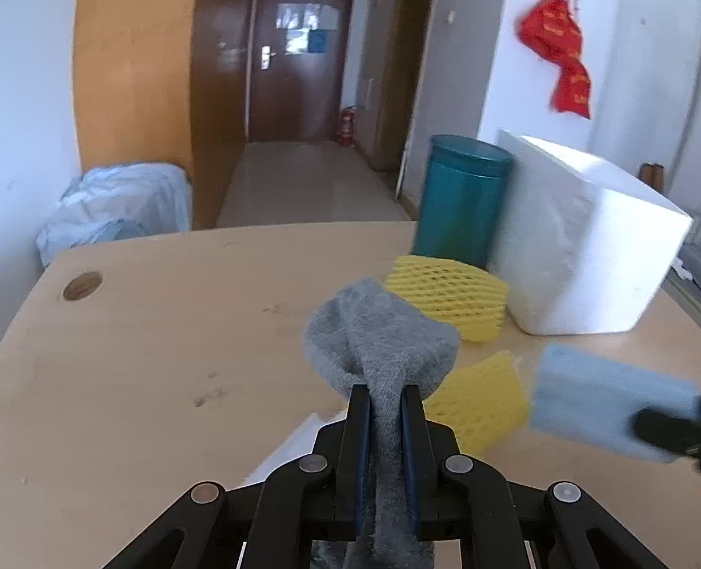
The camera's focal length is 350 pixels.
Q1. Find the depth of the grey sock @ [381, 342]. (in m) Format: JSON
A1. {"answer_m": 0.127}

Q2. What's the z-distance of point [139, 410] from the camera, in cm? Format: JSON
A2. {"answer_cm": 21.4}

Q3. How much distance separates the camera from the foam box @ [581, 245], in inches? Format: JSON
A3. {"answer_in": 9.5}

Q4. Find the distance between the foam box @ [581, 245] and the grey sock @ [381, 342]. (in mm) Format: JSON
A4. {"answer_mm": 216}

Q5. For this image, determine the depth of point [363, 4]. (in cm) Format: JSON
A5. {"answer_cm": 283.1}

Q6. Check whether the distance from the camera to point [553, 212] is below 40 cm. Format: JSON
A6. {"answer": true}

